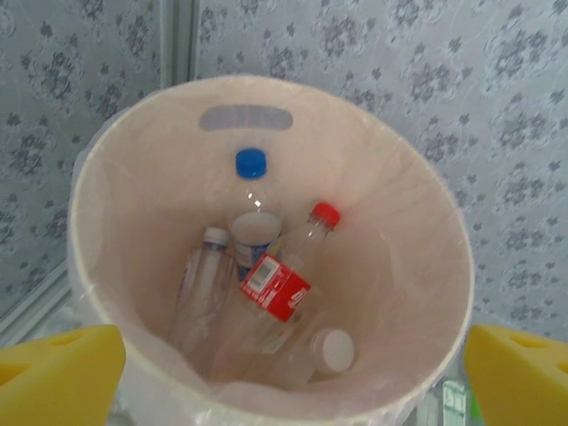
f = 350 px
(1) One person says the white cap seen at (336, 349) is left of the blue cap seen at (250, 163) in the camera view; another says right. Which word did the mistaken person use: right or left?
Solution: Left.
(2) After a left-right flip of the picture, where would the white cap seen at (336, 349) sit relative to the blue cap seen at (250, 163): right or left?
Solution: Left.
